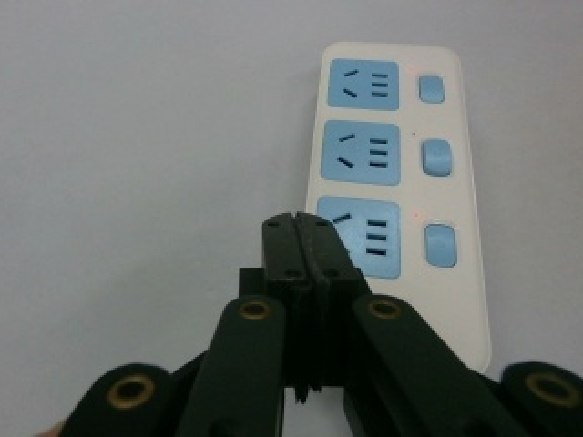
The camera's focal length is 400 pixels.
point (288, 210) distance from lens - 0.200 m
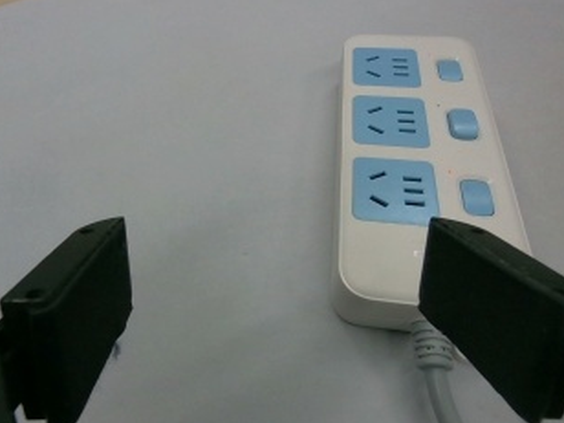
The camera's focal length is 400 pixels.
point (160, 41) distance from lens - 0.283 m
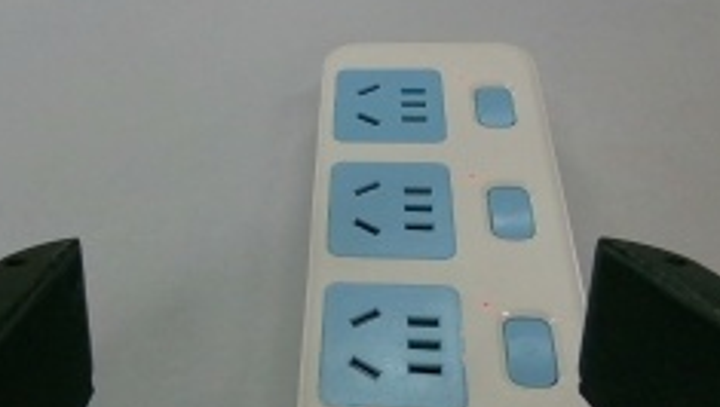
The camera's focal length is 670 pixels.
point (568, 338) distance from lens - 0.167 m
